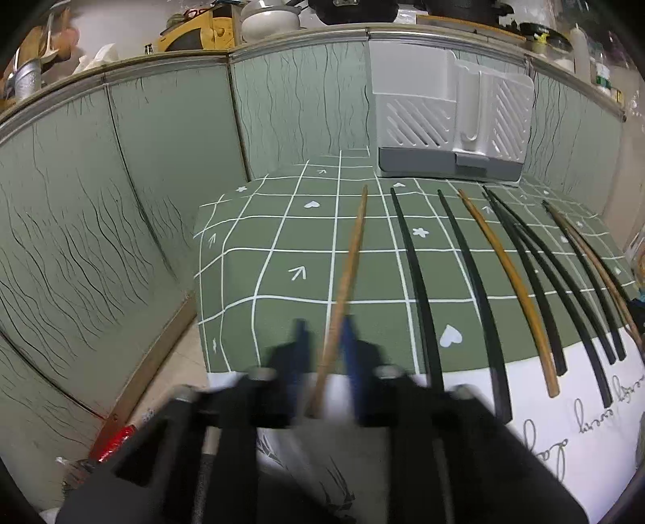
distance from the surface at (200, 211) to the green checked tablecloth at (281, 282):
18.6 cm.
nearest to cam (the green checked tablecloth at (281, 282)|the surface at (469, 177)):
The green checked tablecloth at (281, 282).
depth of the surface at (200, 211):
27.8 cm.
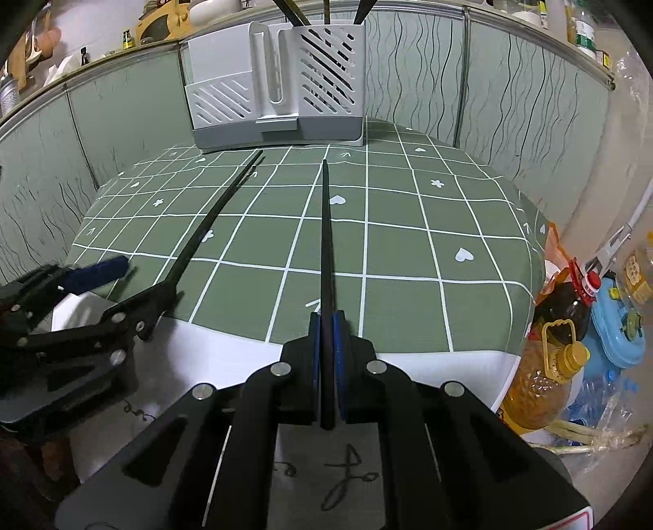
distance from the white sheet at (429, 367) to the surface at (296, 445):
7.2 cm.
nearest to cam (the white sheet at (429, 367)|the surface at (311, 94)):
The white sheet at (429, 367).
depth of the surface at (270, 394):
6.7 cm.
